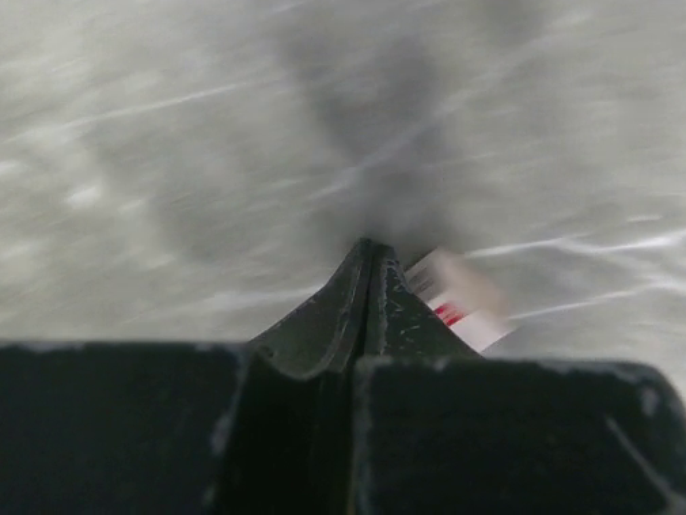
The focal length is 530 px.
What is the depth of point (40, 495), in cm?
2.9
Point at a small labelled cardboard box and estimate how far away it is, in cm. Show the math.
Location: (463, 298)
Endpoints: (424, 259), (502, 336)
Apparent size = sqrt((502 - 424)^2 + (336 - 259)^2) = 110 px
Real size: about 3.1 cm
Distance from the camera = focal length * real size / apparent size = 530 * 3.1 / 110 = 14.9 cm
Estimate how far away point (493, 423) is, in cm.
3.1
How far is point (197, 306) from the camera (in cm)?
15.8
